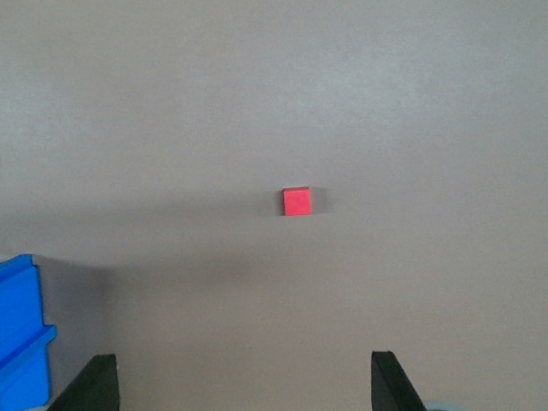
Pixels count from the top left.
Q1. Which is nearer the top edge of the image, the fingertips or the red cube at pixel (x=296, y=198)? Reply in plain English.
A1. The red cube at pixel (x=296, y=198) is nearer the top of the image than the fingertips.

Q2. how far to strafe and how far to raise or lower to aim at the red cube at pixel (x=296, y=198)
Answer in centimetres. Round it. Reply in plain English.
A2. Along its own axes, the gripper should go toward the red cube at pixel (x=296, y=198) by 5 cm to the right and 2 cm up.

